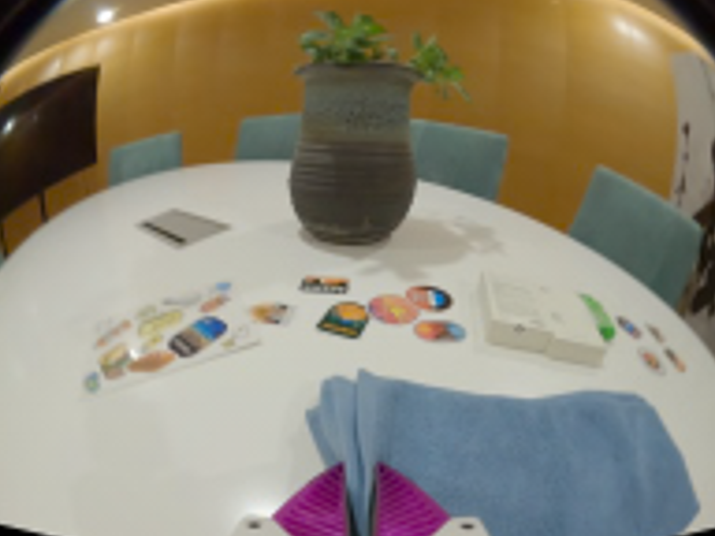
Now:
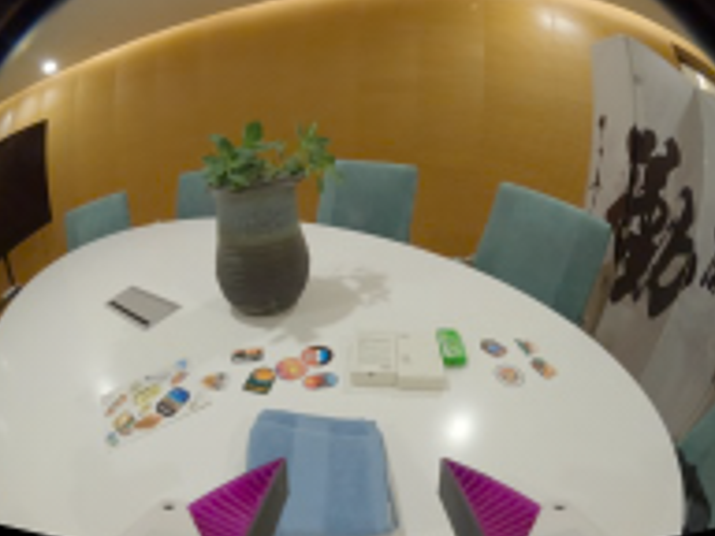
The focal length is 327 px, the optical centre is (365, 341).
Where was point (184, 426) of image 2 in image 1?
[210, 371]
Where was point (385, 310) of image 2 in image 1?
[504, 263]
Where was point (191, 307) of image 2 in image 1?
[245, 229]
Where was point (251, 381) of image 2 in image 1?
[330, 319]
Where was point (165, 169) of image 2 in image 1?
[224, 123]
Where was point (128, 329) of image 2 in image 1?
[158, 247]
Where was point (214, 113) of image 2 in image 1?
[281, 72]
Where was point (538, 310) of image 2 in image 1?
[652, 299]
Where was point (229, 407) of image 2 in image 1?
[290, 351]
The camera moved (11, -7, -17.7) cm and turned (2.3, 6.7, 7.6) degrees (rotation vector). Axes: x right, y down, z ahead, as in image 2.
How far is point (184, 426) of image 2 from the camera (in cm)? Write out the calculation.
Same point in image 1: (210, 371)
Lens distortion: too large to triangulate
Depth ≈ 43.0 cm
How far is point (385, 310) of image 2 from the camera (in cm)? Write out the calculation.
Same point in image 1: (504, 263)
Lens distortion: too large to triangulate
Depth ≈ 70.4 cm
